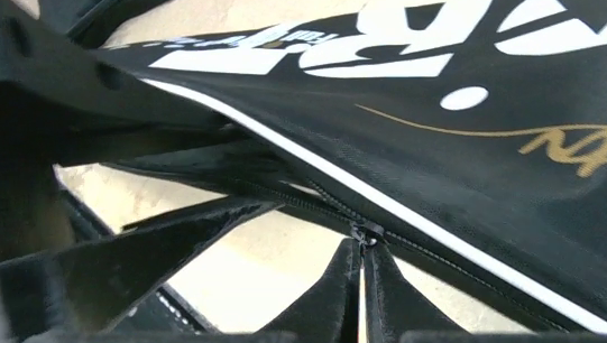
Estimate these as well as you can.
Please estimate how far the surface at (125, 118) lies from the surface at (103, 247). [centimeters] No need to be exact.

4 cm

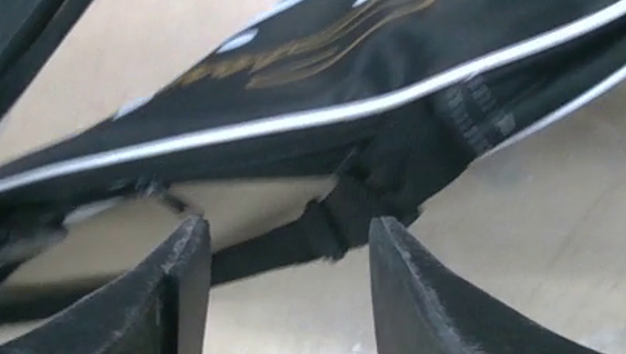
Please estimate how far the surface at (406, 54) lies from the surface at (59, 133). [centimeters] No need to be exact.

41 cm

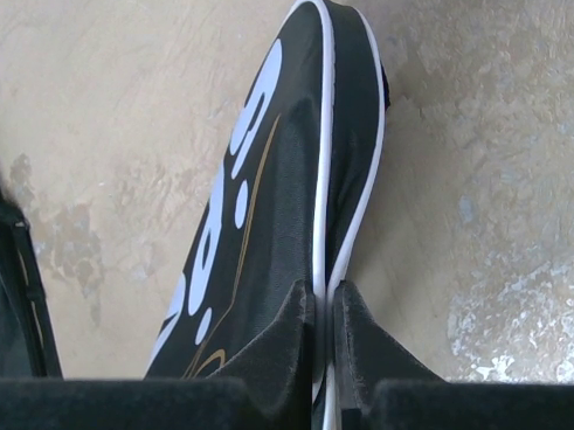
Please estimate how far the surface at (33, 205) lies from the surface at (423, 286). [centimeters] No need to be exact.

38 cm

